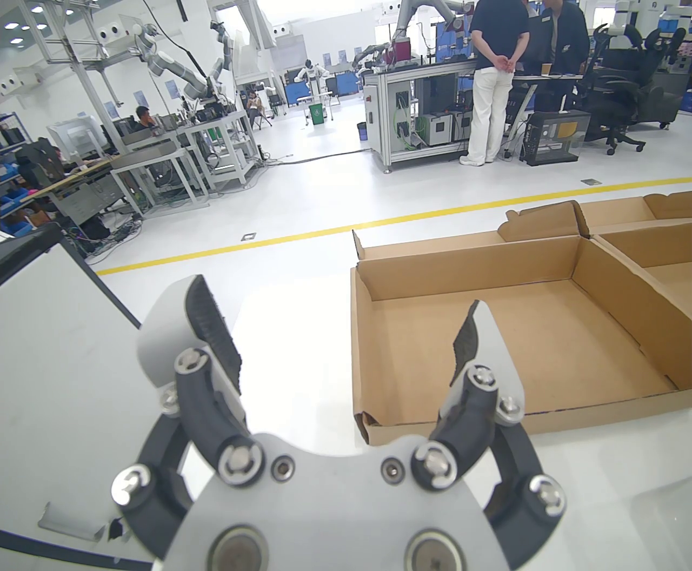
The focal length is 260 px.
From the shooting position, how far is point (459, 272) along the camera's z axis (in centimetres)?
37.0

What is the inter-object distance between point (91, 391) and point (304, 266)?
1.545 m

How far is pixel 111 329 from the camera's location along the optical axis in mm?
451

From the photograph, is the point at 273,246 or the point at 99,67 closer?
the point at 273,246

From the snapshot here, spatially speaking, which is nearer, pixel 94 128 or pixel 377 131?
pixel 377 131

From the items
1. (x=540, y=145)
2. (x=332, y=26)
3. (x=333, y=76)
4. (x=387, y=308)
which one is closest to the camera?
(x=387, y=308)

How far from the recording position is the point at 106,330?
0.440 m

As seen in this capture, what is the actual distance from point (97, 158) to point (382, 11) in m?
4.921

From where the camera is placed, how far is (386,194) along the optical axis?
99.78 inches

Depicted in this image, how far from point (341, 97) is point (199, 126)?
3988 mm

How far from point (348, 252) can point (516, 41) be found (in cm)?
222.4

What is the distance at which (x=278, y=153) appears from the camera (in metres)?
4.429

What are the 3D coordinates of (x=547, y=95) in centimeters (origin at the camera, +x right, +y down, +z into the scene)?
(210.5, -193.7, 238.9)

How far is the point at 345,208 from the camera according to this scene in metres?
2.468

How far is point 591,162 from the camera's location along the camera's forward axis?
2.385 meters

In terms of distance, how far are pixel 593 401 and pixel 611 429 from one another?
0.028 metres

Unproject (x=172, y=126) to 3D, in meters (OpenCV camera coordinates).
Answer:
(-2.327, -2.292, 3.487)

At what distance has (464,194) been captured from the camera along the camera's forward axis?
7.495ft

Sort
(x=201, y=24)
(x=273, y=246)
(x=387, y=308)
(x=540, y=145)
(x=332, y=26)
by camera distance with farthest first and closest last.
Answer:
(x=332, y=26) > (x=201, y=24) > (x=540, y=145) > (x=273, y=246) > (x=387, y=308)

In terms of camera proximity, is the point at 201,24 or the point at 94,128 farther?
the point at 201,24

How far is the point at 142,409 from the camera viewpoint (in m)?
0.478

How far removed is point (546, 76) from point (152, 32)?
4127 mm

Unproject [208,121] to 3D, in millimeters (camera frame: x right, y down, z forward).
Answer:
(-1629, -2109, 3156)
